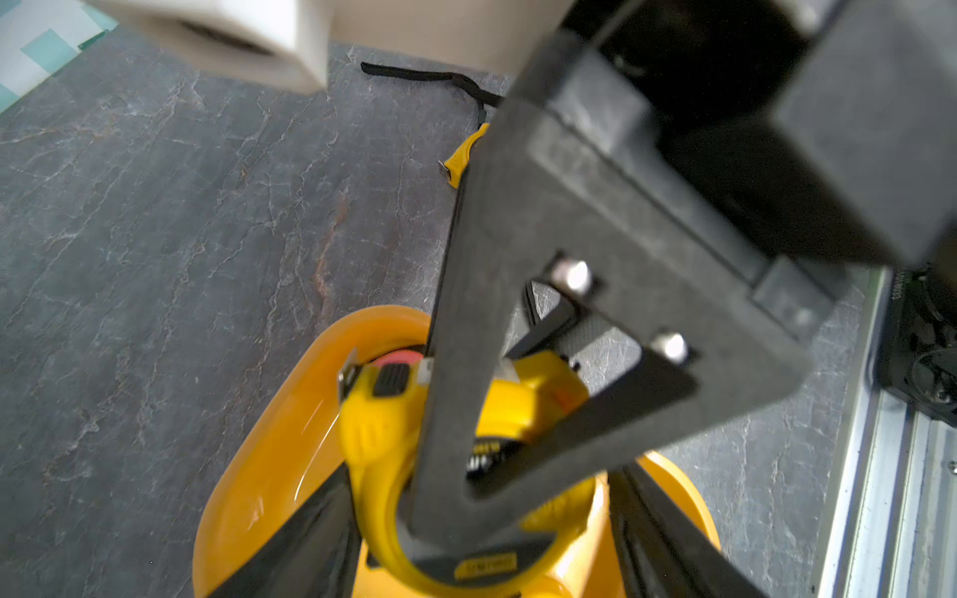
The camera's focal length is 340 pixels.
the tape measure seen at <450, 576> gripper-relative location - left: 0.3 in, down: 0.3 in, back: 0.7 in
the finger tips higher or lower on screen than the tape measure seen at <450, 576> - higher
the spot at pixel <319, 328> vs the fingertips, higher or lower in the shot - higher
